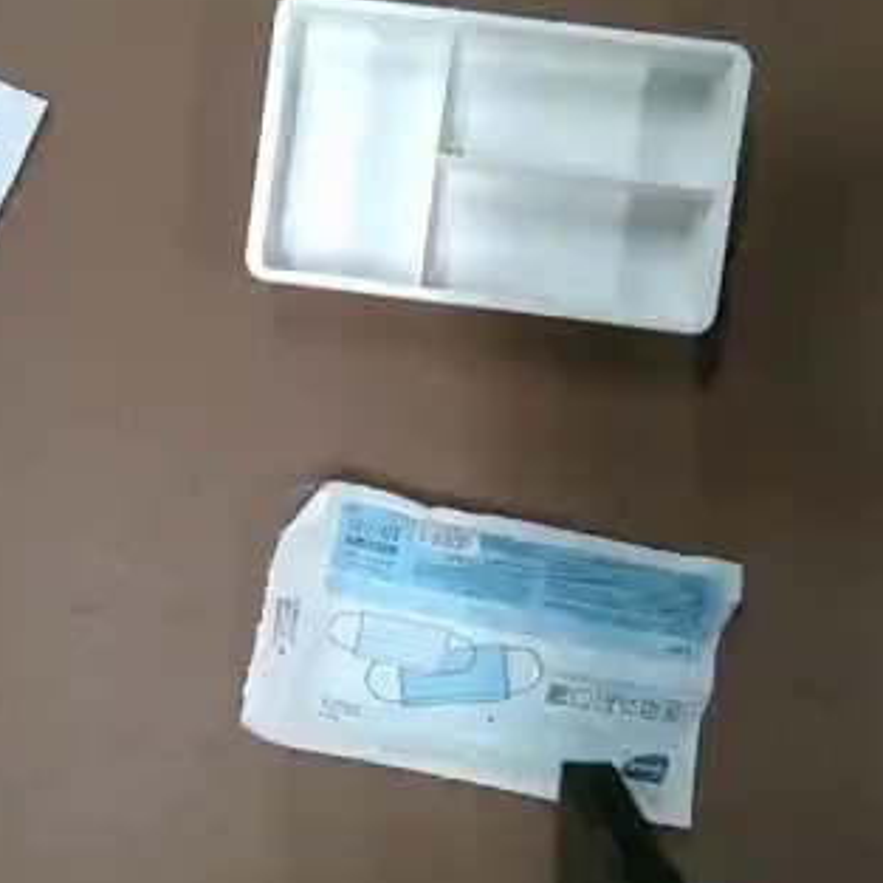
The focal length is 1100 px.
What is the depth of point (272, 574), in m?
0.578
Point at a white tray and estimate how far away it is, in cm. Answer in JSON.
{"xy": [469, 159], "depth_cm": 56.5}
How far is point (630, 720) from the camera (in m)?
0.574
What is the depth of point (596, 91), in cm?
56.8
